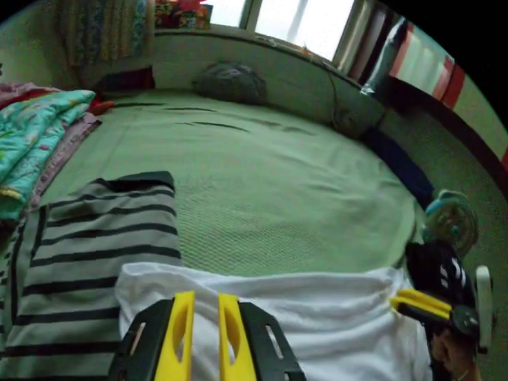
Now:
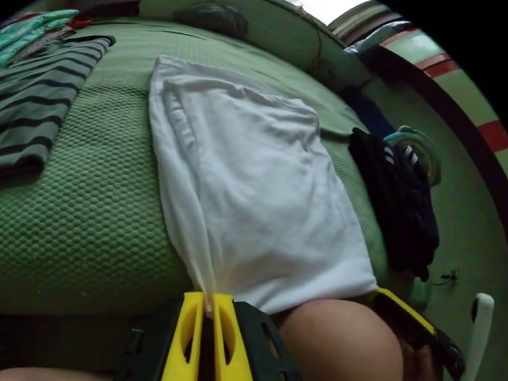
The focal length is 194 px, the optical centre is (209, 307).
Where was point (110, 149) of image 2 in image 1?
out of view
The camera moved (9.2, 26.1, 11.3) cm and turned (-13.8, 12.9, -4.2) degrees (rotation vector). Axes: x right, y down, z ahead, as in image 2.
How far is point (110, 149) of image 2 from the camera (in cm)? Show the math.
Match in image 1: out of view, so can't triangulate
Depth by eye ~ 14.8 cm
